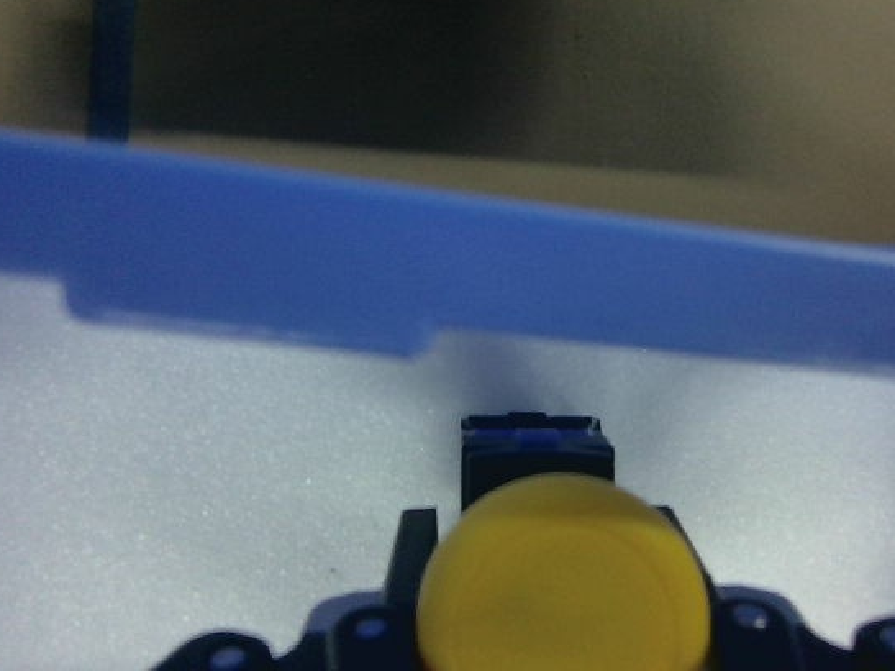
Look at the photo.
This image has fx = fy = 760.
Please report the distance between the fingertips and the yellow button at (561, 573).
5.2 centimetres
